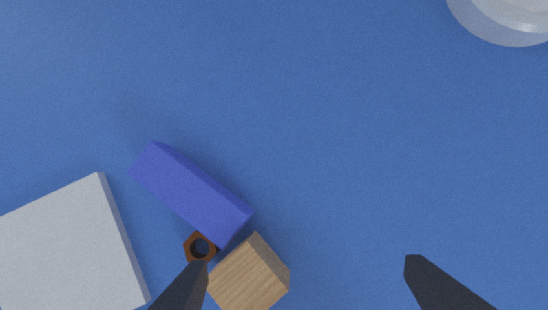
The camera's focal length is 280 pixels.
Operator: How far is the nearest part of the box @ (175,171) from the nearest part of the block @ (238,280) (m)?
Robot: 0.005 m
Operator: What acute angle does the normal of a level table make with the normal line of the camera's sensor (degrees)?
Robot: 7 degrees
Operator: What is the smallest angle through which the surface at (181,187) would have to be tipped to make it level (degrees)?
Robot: 0 degrees
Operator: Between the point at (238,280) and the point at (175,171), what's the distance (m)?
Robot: 0.070 m
